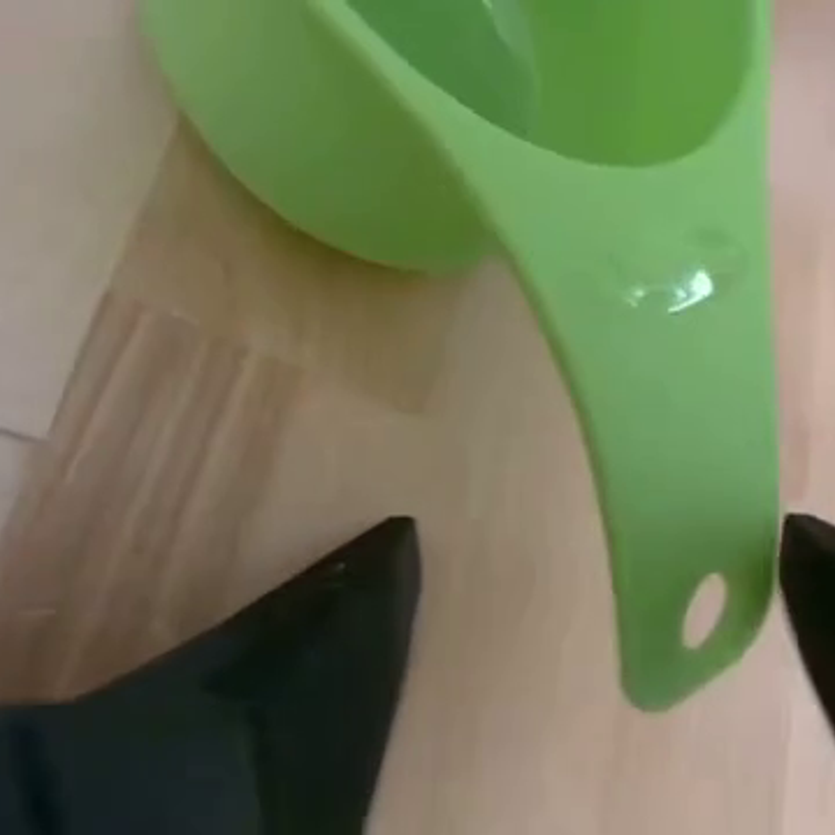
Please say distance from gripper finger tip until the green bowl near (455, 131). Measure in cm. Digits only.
6.2
